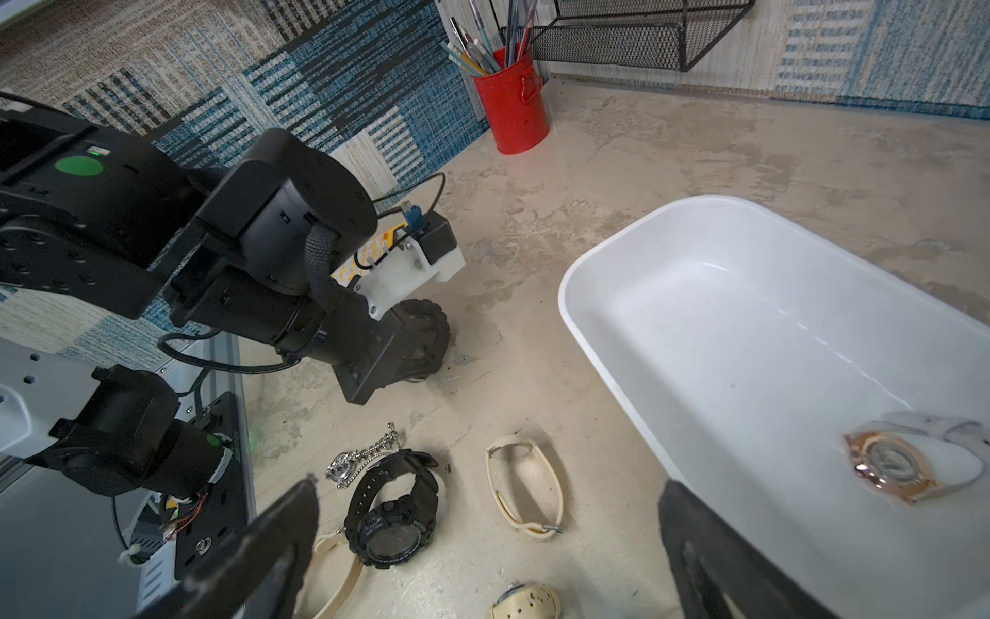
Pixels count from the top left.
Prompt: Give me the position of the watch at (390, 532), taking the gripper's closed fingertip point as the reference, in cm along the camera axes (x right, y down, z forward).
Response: (-7.2, 10.1, 15.6)

